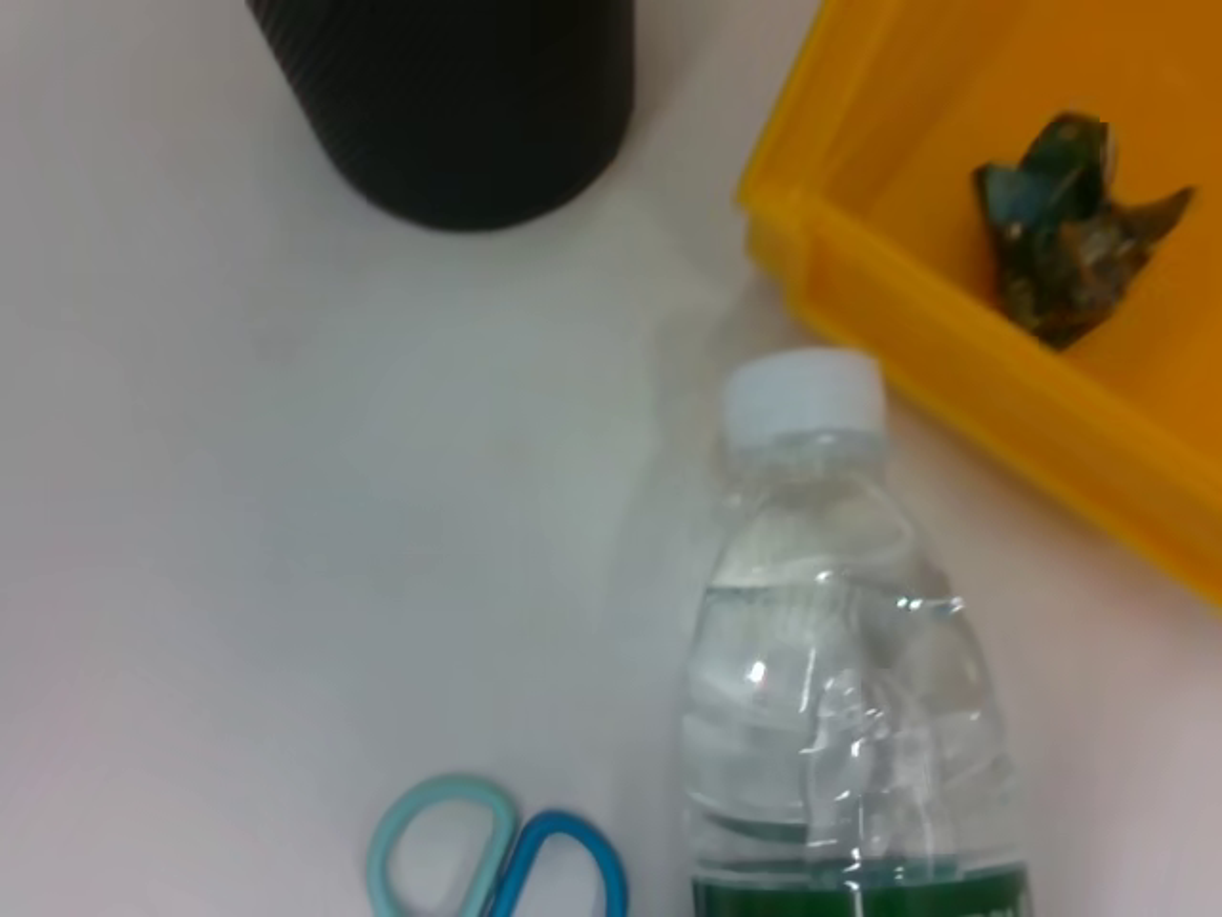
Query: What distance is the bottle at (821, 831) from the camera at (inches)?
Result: It's about 7.7 inches away.
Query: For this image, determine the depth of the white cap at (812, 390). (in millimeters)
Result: Looks like 225 millimeters.
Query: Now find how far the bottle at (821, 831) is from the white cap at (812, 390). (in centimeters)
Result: 8.2 centimeters
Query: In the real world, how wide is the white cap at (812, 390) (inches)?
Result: The white cap at (812, 390): about 0.7 inches.
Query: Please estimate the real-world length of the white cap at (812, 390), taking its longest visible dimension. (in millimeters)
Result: I'd say 32 millimeters.
